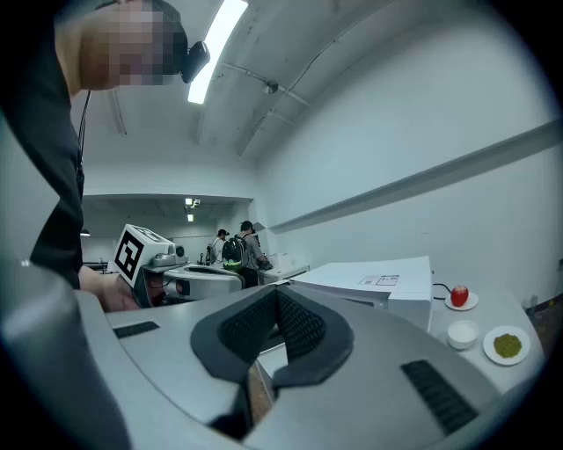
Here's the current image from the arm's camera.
Along the camera's viewing axis, the point at (215, 226) is 4.8 metres out.
The camera sees the point at (286, 217) at a depth of 2.2 metres.
The point at (178, 189) lies at roughly 2.0 metres from the camera.
The camera's distance to the point at (177, 214) is greater than its distance to the point at (296, 264) by 2.1 metres.
From where the picture was taken, the point at (245, 153) is about 2.7 metres away.
Measured point to point, the point at (296, 264) and the point at (175, 131) are 3.4 metres apart.
The point at (175, 131) sits 1.9 metres from the camera.
